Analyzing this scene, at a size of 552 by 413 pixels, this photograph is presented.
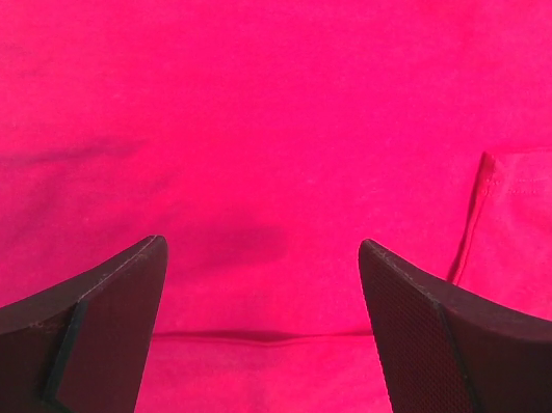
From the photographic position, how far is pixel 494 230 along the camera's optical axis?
0.227 m

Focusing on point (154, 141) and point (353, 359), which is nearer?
point (154, 141)

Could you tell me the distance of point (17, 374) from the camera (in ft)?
0.200

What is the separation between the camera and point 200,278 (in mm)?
193

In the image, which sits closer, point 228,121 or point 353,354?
point 228,121

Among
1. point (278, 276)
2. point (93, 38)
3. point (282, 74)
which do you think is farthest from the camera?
point (278, 276)

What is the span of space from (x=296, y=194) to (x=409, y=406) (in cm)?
11.2

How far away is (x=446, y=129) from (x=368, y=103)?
0.045 meters

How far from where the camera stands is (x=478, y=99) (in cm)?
20.8

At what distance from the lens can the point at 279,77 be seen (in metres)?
0.181

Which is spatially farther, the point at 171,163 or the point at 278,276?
the point at 278,276

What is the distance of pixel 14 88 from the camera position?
0.515ft

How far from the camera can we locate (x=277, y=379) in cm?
21.3

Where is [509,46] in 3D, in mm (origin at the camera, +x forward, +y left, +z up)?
(206, -118, 81)

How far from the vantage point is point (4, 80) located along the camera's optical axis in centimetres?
15.5

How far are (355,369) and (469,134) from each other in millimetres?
139

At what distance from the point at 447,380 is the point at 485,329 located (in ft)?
0.053

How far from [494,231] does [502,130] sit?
0.055 metres

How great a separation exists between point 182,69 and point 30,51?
0.059 metres

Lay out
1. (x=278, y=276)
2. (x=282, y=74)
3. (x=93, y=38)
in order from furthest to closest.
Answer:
1. (x=278, y=276)
2. (x=282, y=74)
3. (x=93, y=38)

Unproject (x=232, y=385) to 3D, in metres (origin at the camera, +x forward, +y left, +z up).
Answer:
(0.208, 0.022, -0.091)

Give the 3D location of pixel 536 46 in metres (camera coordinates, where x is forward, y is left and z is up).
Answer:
(0.209, -0.134, 0.082)

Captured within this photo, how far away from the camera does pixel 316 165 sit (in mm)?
195
